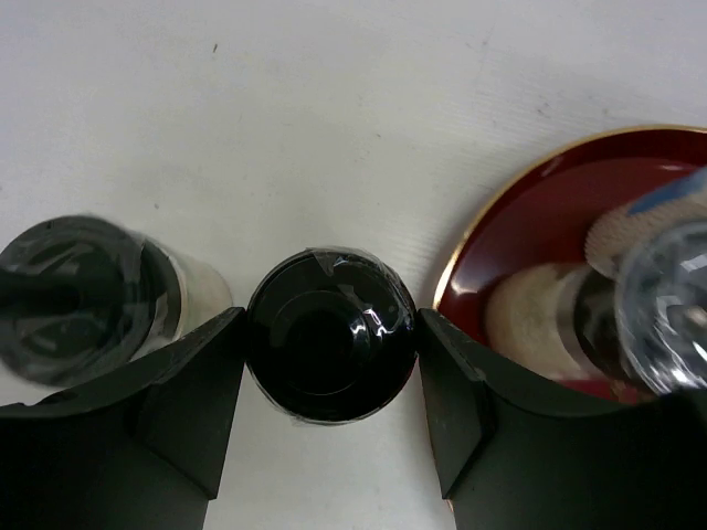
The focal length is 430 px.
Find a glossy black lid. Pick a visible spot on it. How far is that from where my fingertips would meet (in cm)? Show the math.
Where the fingertips would meet: at (331, 319), depth ~ 14.9 cm
Glossy black lid: at (331, 335), depth ~ 12.5 cm
Forward = object depth - fingertip depth = 12.5 - 14.9 = -2.4 cm
Right of the fingertips ~ 0.1 cm
Down from the fingertips ~ 0.2 cm
Distance = sqrt(forward**2 + right**2 + down**2) = sqrt((-2.4)**2 + 0.1**2 + 0.2**2) = 2.4 cm
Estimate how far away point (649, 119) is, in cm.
28.5
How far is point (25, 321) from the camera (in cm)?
14.5
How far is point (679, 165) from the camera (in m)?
0.276
